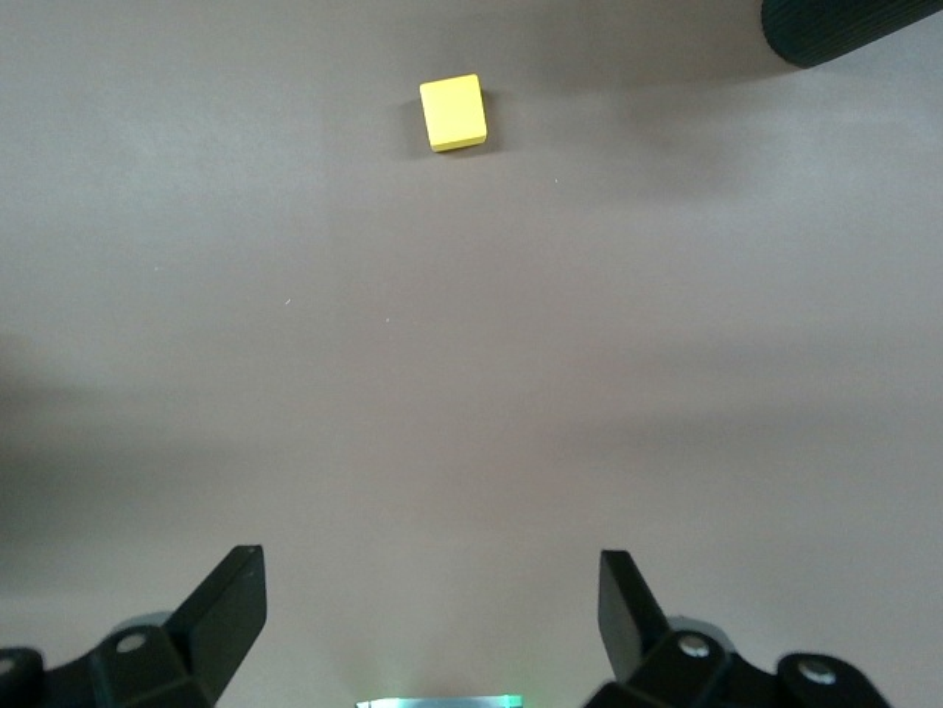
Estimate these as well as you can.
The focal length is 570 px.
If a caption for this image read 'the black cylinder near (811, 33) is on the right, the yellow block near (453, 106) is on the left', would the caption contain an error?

no

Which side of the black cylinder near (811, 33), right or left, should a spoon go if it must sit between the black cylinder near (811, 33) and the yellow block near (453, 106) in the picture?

left

